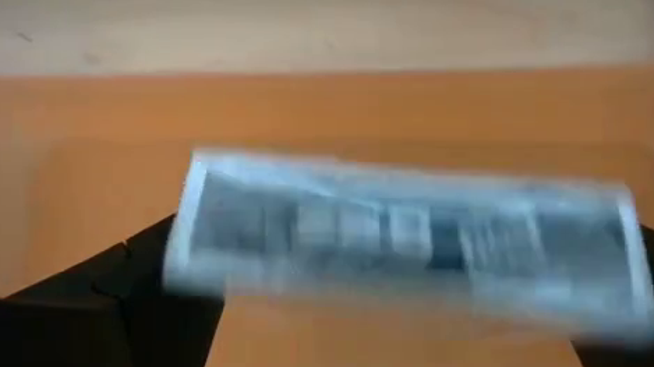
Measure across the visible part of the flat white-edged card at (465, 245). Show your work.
Physical size ≈ 7.4 cm
Opposite edges: (179, 210), (648, 268)
Size in pixels = √((648 − 179)² + (268 − 210)²) = 473 px
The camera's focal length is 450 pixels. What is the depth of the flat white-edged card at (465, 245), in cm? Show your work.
Depth = focal length × physical size ÷ size in pixels = 450 × 7.4 ÷ 473 = 7.0 cm
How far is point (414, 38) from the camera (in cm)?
15.3
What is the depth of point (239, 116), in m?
0.161
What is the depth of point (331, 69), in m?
0.157
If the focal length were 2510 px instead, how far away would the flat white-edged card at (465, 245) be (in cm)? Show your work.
Depth = focal length × physical size ÷ size in pixels = 2510 × 7.4 ÷ 473 = 39.3 cm
